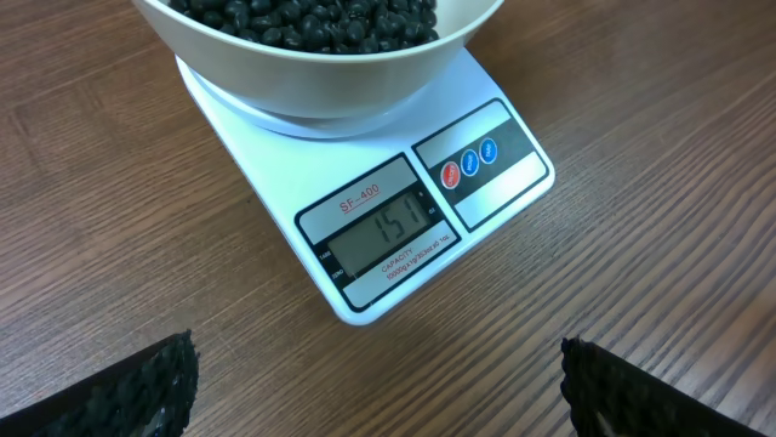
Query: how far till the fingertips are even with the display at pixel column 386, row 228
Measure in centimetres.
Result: 10.5
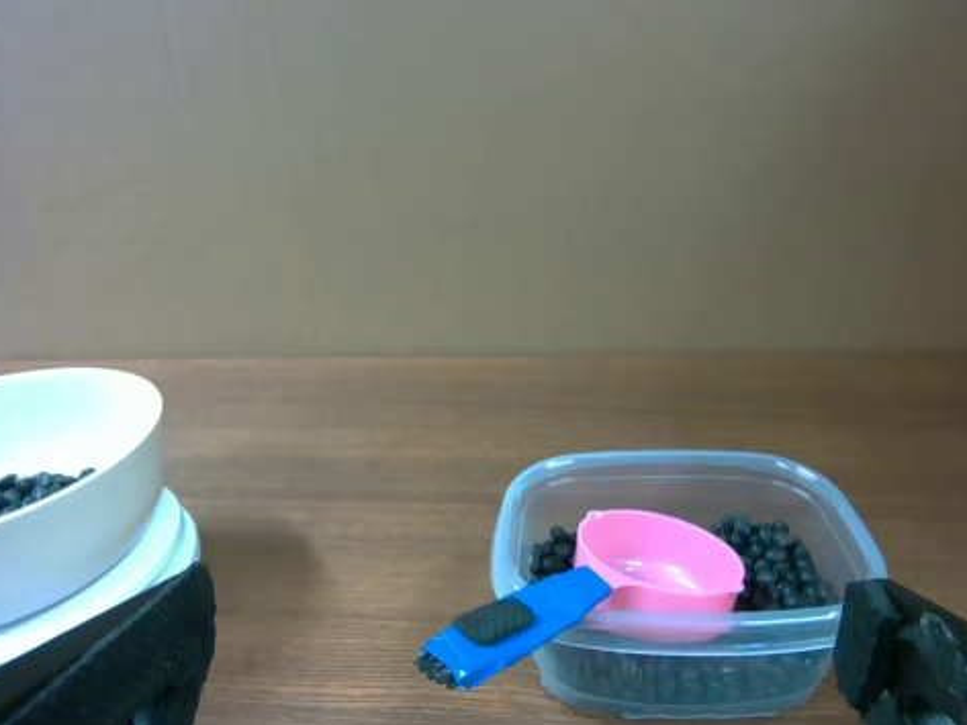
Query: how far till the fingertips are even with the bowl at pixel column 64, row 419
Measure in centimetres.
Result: 26.9
